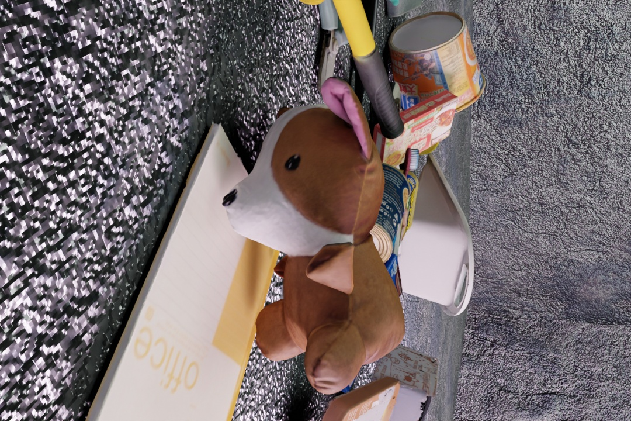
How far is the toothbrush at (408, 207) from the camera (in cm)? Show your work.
Opposite edges: (410, 148), (398, 253)
True span across the line of sight ~ 14.0 cm
Apparent span = sqrt((410 - 398)**2 + (253 - 148)**2) = 106 px
Focal length ~ 540 px
Distance = focal length * true span / apparent span = 540 * 14.0 / 106 = 71.3 cm
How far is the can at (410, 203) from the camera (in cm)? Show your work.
Opposite edges: (406, 174), (401, 243)
True span across the line of sight ~ 10.0 cm
Apparent span = sqrt((406 - 401)**2 + (243 - 174)**2) = 69 px
Distance = focal length * true span / apparent span = 540 * 10.0 / 69 = 78.3 cm
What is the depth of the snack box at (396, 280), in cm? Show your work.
Opposite edges: (396, 254), (348, 392)
True span across the line of sight ~ 17.8 cm
Apparent span = sqrt((396 - 348)**2 + (392 - 254)**2) = 146 px
Distance = focal length * true span / apparent span = 540 * 17.8 / 146 = 65.8 cm
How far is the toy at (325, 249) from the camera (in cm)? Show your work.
Opposite edges: (283, 109), (349, 385)
True span across the line of sight ~ 20.1 cm
Apparent span = sqrt((349 - 283)**2 + (385 - 109)**2) = 284 px
Distance = focal length * true span / apparent span = 540 * 20.1 / 284 = 38.2 cm
